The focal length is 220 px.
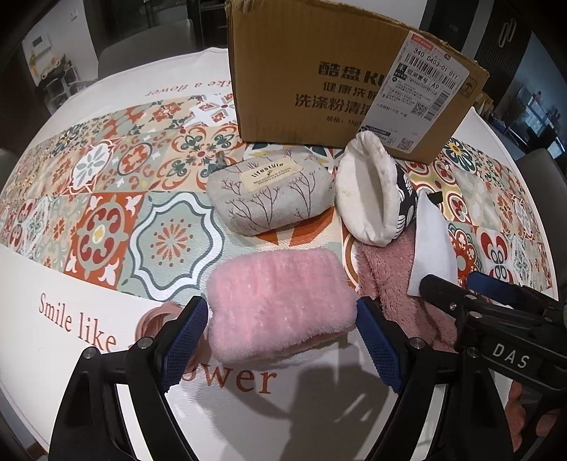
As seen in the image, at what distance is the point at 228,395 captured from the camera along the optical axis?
0.12 metres

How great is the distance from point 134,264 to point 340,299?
160mm

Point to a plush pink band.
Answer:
(280,301)

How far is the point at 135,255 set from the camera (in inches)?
6.10

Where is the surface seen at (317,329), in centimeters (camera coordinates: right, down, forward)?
(1.8, 4.3, 9.9)

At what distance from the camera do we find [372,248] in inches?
5.79

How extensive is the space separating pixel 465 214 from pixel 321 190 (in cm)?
19.7

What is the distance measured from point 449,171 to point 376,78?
0.18 metres

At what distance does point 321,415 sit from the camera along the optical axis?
0.375ft

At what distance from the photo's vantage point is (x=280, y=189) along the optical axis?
151 millimetres

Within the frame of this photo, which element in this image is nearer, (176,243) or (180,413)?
(180,413)

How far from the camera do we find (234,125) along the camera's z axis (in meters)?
0.22

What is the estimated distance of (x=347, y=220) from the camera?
16.2cm

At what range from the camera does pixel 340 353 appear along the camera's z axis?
0.438 feet

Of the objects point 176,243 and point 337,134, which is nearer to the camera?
point 176,243

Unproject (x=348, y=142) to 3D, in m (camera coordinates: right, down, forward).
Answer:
(0.069, -0.101, 0.200)

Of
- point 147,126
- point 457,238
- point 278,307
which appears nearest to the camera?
point 278,307

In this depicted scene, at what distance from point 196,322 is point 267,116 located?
17.5 centimetres
